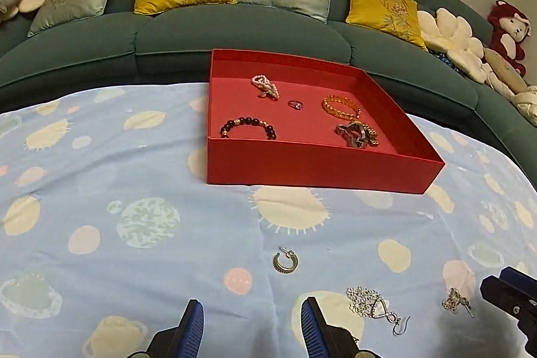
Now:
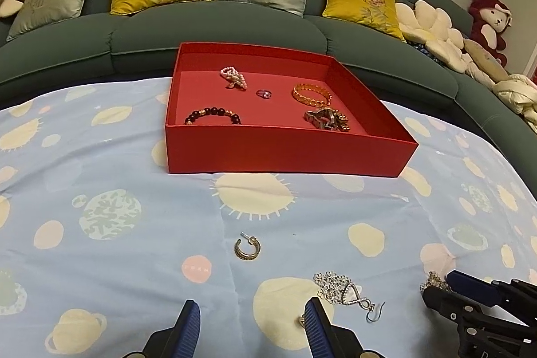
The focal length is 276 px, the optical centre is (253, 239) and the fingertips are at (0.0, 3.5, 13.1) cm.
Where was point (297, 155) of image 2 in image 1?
[332, 171]
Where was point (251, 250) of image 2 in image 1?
[289, 263]
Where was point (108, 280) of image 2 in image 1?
[147, 288]
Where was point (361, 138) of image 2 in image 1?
[390, 156]
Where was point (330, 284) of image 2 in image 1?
[361, 298]
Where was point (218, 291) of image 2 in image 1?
[257, 302]
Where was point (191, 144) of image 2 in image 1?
[231, 156]
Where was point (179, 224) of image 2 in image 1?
[219, 235]
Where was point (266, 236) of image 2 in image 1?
[302, 250]
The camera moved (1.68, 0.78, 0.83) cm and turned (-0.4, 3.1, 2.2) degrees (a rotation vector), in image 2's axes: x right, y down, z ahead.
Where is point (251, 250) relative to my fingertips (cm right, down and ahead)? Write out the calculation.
In image 1: (289, 263)
Lens distortion: small
Without the rotation = (289, 263) rotated by (0.4, -3.1, -2.2) degrees = (275, 260)
Parallax in x = 275 - 251 = 24 px
Pixels from centre = 275 - 253 = 22 px
Depth = (focal length × move right - pixels from centre × move ahead) / parallax = (276 × 1.68 - 22 × 0.83) / 24 = (463.68 - 18.26) / 24 = 445.42 / 24 = 18.6 cm
Right of the camera = (x - centre x) × depth / focal length = (251 - 253) × 18.6 / 276 = -0.1 cm
Down from the camera = (y - centre y) × depth / focal length = (250 - 239) × 18.6 / 276 = 0.7 cm
Offset = (right, down, depth) - fingertips = (-0.1, 0.7, 18.6) - (0.0, 3.5, 13.1) = (-0.1, -2.8, 5.5) cm
Is that point where the fingertips would close? no
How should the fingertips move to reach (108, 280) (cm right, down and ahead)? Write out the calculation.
In image 1: (147, 288)
Lens distortion: too large to triangulate
Estimated depth ≈ 16.2 cm
Right of the camera ≈ -9.6 cm
Down from the camera ≈ 2.7 cm
Offset = (right, down, depth) - fingertips = (-9.6, 2.7, 16.2) - (0.0, 3.5, 13.1) = (-9.6, -0.8, 3.1) cm
Is that point where the fingertips would close? no
